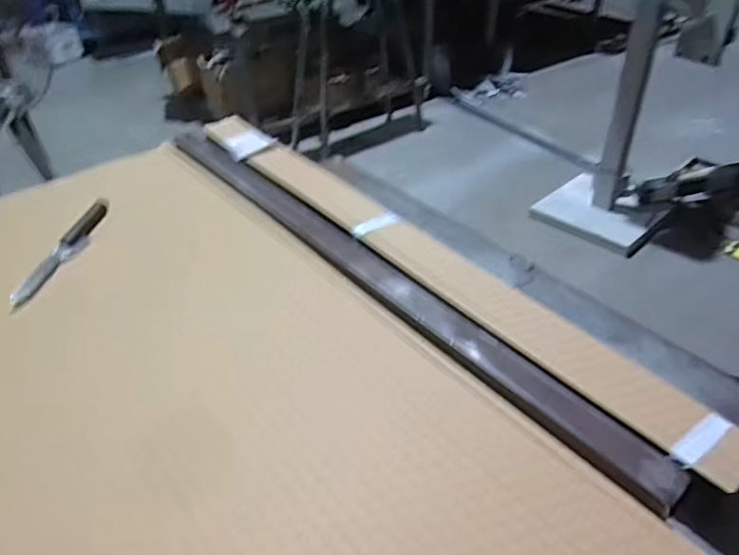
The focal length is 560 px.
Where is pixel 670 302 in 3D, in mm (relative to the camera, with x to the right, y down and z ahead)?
(1132, 95, 2091)

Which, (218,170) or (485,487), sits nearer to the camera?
(485,487)

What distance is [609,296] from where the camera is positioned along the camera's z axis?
223.3 centimetres

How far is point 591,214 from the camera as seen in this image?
2279mm

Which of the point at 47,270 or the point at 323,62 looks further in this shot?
the point at 323,62

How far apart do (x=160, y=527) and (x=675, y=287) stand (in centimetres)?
210.4

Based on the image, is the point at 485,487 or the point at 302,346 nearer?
the point at 485,487

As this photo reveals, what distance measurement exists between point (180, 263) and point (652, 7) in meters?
1.730

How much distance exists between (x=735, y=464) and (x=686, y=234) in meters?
1.998

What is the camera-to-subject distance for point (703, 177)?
88.14 inches

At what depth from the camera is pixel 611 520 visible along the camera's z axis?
17.47 inches

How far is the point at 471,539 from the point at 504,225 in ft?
6.878

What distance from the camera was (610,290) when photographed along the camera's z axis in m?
2.223

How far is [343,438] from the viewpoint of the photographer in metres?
0.522

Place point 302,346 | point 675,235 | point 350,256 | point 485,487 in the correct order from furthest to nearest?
point 675,235 > point 350,256 > point 302,346 > point 485,487

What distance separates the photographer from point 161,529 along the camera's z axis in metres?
0.451

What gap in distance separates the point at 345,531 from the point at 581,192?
2.162 m

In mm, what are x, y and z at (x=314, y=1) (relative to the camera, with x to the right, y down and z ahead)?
(-237, -1198, 2412)

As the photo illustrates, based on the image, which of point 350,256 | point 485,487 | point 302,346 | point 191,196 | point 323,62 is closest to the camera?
point 485,487

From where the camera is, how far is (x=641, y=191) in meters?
2.299

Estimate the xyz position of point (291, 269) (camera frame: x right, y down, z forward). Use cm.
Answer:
(-10.3, -1.1, 72.7)

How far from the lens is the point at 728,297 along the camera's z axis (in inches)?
77.05

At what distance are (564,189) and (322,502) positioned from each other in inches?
86.83
